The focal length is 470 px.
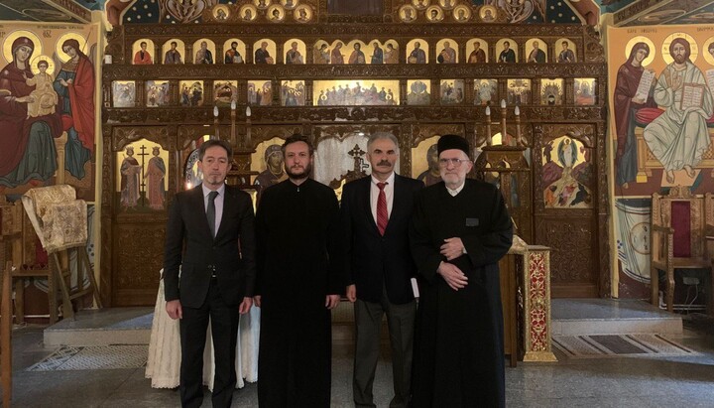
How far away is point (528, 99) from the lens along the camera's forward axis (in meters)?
7.95

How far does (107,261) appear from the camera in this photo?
7.55 meters

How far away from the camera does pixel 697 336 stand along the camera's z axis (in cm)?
625

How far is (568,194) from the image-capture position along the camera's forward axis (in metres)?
7.92

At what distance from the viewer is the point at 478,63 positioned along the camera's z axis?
7902 mm

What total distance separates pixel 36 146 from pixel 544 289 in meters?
7.69

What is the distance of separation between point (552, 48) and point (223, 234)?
6.93m

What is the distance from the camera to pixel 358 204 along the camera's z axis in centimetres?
359

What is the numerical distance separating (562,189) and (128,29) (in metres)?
7.76

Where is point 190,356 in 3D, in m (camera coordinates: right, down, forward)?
(-1.22, 1.12, 3.42)

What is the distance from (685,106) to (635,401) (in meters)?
5.78

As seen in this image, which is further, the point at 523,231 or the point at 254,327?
the point at 523,231

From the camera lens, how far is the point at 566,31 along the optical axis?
7.94 meters

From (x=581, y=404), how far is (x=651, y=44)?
6.52 meters

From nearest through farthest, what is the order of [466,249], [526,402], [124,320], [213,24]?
[466,249]
[526,402]
[124,320]
[213,24]

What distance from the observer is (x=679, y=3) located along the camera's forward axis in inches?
273

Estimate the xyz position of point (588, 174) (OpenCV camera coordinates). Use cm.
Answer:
(395, -51, 794)

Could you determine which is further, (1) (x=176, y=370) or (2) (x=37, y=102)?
(2) (x=37, y=102)

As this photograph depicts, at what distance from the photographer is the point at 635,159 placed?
7789 mm

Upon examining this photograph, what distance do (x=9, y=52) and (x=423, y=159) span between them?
6.81 m

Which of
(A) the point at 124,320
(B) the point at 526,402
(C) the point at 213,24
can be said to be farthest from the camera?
(C) the point at 213,24

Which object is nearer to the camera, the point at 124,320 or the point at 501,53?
the point at 124,320

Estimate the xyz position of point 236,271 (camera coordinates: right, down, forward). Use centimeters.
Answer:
(-89, 50, 345)
